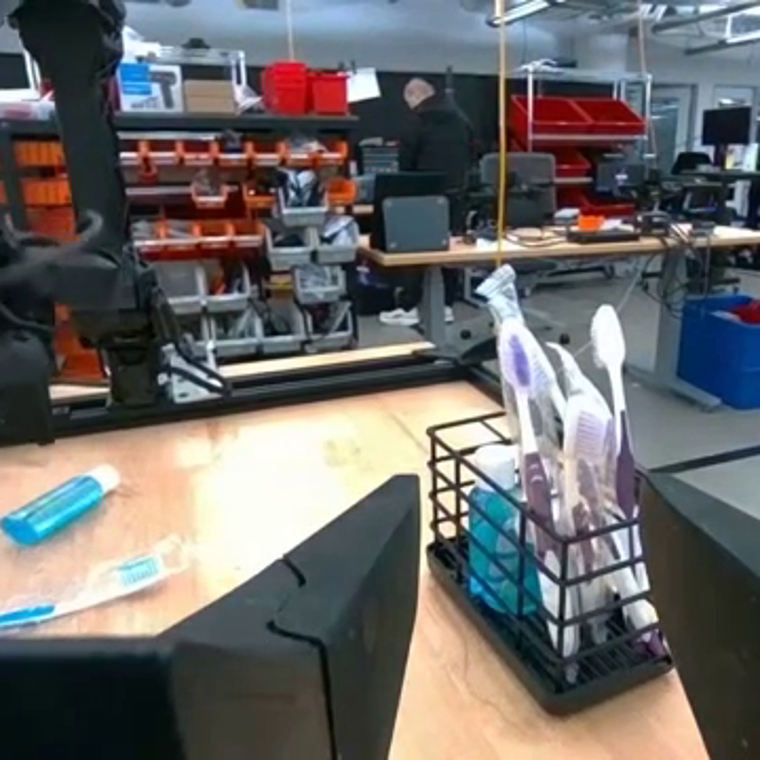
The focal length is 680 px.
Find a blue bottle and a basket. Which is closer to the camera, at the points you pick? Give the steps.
Blue bottle: at (64, 505), depth ≈ 50.4 cm
Basket: at (571, 682), depth ≈ 33.8 cm
Comparison: 33.8 < 50.4
Closer: basket
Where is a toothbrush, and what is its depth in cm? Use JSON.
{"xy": [609, 334], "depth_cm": 34.6}
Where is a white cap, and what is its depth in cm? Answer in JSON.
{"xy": [495, 457], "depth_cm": 38.5}
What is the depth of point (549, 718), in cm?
33.2
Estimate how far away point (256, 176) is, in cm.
220.2
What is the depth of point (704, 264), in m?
3.022
